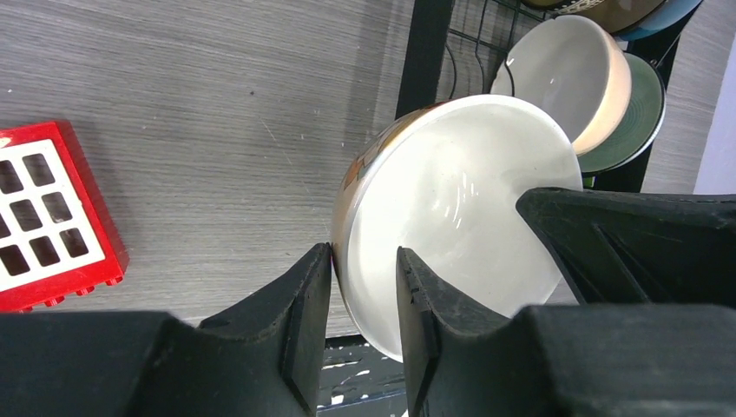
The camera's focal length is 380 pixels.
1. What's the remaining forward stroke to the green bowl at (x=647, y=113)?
17.7 cm forward.
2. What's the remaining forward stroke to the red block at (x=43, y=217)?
4.7 cm forward.
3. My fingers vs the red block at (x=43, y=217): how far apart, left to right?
From here, 17.7 cm left.
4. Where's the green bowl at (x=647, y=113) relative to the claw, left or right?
right
